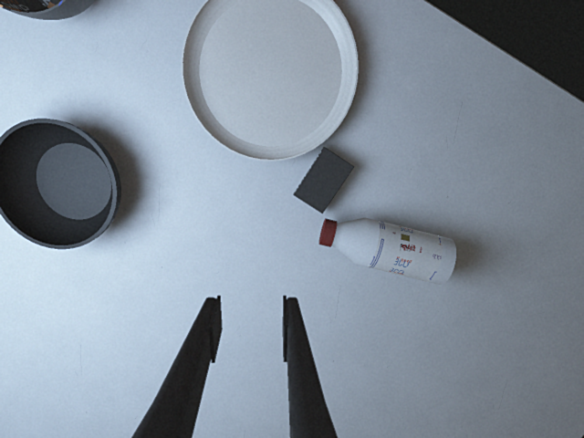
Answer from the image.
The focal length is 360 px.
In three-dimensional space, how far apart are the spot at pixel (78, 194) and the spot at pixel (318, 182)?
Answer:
28.5 cm
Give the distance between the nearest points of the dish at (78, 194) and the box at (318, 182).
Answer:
18.9 cm
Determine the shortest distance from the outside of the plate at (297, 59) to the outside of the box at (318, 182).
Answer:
0.5 cm
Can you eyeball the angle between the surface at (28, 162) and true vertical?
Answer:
47°
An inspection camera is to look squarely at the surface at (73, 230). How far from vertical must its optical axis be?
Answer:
49°
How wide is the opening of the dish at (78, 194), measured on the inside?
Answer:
13.3 cm
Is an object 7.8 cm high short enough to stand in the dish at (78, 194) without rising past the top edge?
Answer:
no
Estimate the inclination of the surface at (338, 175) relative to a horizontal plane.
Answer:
0°
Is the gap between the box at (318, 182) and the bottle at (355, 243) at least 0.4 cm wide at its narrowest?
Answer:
yes
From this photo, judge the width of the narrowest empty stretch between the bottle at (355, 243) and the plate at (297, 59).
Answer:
7.4 cm
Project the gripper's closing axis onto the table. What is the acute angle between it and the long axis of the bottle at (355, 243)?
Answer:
13°
